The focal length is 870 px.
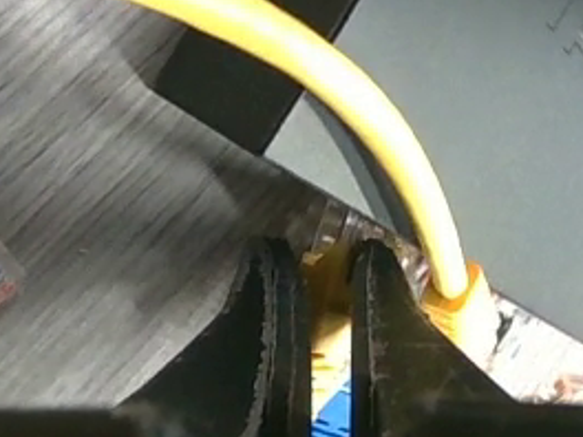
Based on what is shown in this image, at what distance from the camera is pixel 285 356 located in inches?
3.77

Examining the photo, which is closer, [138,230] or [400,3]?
[400,3]

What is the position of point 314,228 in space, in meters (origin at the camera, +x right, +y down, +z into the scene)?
(0.005, 0.002, 0.167)

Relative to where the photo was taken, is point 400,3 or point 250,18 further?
point 400,3

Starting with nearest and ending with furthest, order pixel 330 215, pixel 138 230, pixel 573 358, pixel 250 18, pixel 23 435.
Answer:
pixel 23 435, pixel 250 18, pixel 138 230, pixel 330 215, pixel 573 358

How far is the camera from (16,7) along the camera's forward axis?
0.106m

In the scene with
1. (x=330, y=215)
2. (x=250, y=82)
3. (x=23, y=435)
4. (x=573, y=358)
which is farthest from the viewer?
(x=573, y=358)

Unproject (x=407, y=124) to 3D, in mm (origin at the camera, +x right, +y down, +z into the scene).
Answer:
(16, -13, 120)

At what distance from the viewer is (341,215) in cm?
16.3

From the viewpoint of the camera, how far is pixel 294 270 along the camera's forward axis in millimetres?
130

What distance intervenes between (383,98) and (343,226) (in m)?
0.052

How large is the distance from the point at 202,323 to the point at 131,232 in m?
0.028

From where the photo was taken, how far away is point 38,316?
13.1 centimetres

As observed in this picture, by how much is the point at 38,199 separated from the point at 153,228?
22 mm

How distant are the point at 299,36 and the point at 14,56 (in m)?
0.037

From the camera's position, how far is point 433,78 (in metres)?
0.128

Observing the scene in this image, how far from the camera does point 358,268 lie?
13.0cm

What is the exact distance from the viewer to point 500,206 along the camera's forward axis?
15.9cm

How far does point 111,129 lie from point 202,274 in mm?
37

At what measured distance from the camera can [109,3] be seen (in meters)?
0.115

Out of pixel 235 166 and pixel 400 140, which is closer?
pixel 400 140

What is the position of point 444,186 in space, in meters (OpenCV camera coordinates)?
(0.026, -0.005, 0.143)

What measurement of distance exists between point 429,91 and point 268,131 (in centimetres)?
3.0
